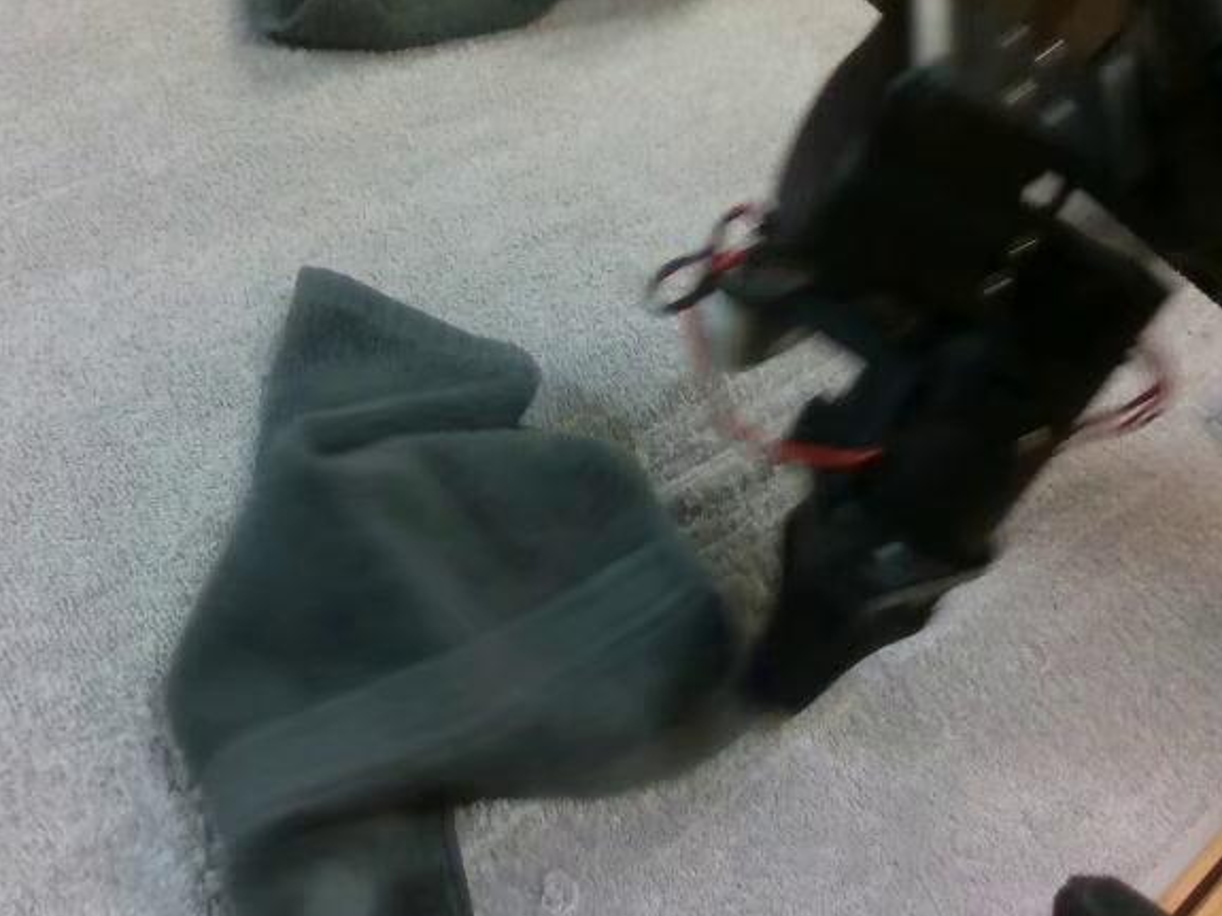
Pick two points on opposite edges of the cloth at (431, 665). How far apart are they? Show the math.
Actual size ≈ 16.3 cm
Edges: (205, 591), (699, 754)
Size in the image = √((699 - 205)² + (754 - 591)²) = 520 px
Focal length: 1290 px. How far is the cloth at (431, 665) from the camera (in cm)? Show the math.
Depth = focal length × actual size / size in the image = 1290 × 16.3 / 520 = 40.4 cm
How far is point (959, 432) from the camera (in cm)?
33.1
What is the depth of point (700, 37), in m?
0.63
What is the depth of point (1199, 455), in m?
0.55
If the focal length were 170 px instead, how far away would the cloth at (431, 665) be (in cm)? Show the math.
Depth = focal length × actual size / size in the image = 170 × 16.3 / 520 = 5.3 cm
